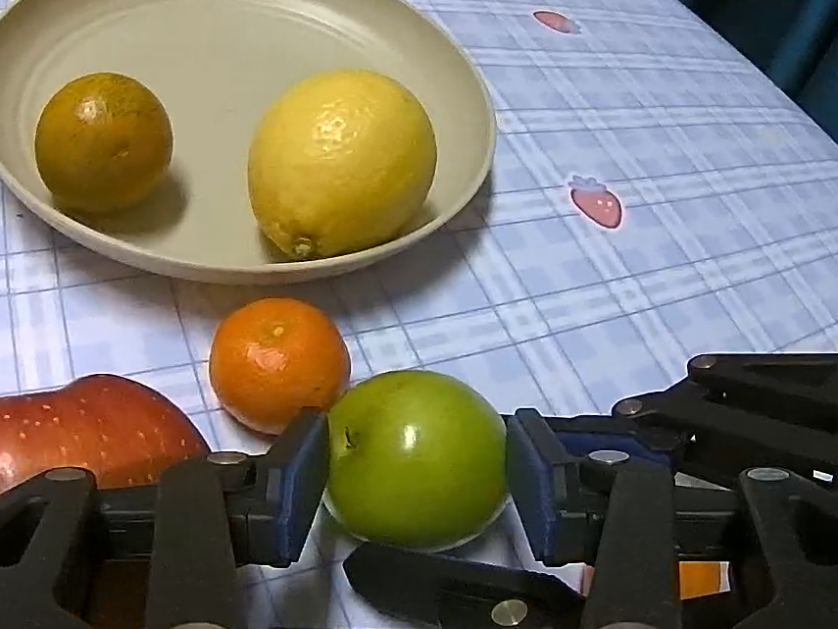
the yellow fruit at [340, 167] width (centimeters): 6
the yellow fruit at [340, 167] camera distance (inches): 8
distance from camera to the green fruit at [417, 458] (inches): 6
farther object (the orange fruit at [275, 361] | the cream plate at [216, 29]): cream plate
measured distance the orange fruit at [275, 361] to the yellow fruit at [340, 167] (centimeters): 6
